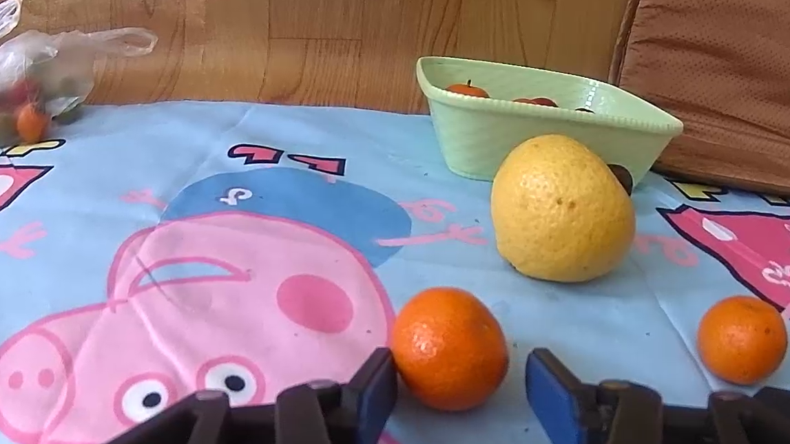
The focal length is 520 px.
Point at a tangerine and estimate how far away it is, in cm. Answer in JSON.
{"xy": [448, 349], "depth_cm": 13.8}
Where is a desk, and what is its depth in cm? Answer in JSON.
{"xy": [111, 181], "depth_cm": 24.7}
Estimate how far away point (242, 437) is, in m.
0.089
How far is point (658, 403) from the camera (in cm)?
9.4
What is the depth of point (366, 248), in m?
0.228
